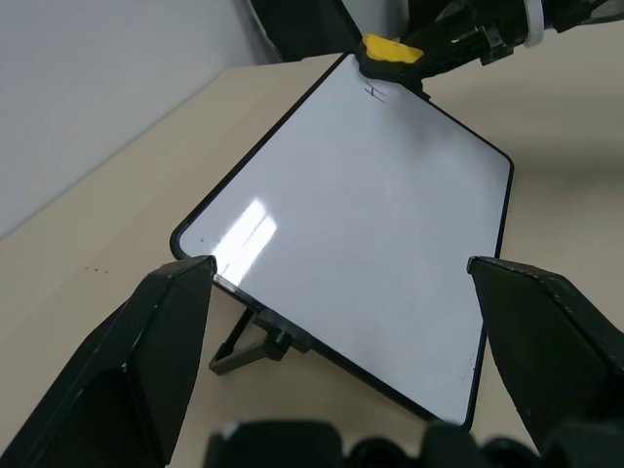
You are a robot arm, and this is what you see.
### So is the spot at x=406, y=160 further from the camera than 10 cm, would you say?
yes

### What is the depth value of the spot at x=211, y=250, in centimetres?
19.2 cm

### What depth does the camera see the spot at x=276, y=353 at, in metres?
0.190 m

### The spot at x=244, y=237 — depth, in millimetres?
203 mm

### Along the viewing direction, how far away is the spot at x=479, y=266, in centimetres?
10.3 cm

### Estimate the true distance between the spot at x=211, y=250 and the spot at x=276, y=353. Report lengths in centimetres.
6.1 cm

